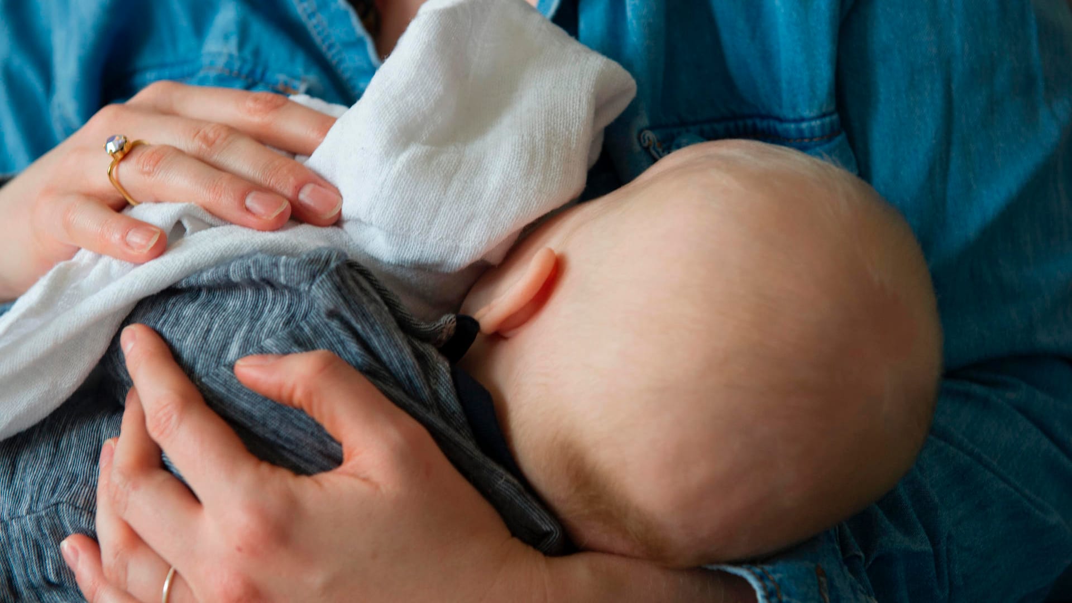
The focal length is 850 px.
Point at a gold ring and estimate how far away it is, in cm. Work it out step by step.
Location: (117, 154)
Edge pixels: (118, 134), (127, 202)
Span in the image = √((127 - 118)² + (202 - 134)²) = 69 px
Actual span ≈ 2.0 cm
Distance = focal length · actual span / span in the image = 850 · 2.0 / 69 = 24.6 cm
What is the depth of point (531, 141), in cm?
23.3
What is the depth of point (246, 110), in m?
0.263
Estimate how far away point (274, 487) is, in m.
0.182
